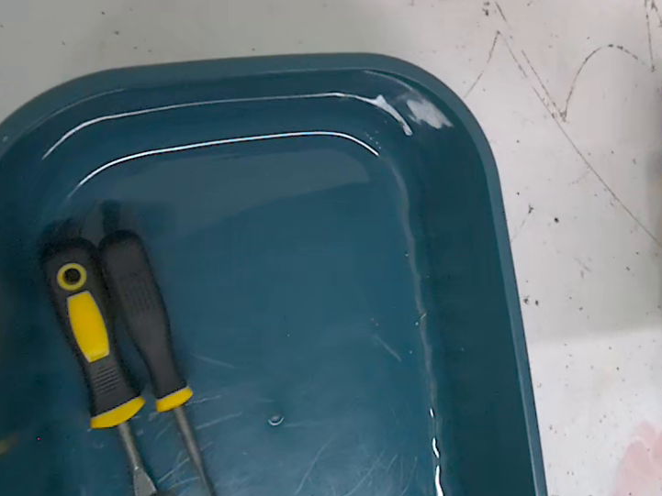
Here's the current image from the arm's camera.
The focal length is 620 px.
Measured from the camera, the spot at pixel (x=582, y=335) is 0.312 meters away.
The camera is separated from the spot at pixel (x=268, y=27) by 0.268 meters.
From the lens, the spot at pixel (x=401, y=131) is about 0.262 meters away.
Seen from the camera, the spot at pixel (x=241, y=154) lies at a depth of 0.263 meters.
The spot at pixel (x=549, y=143) has a depth from the camera of 0.305 meters.
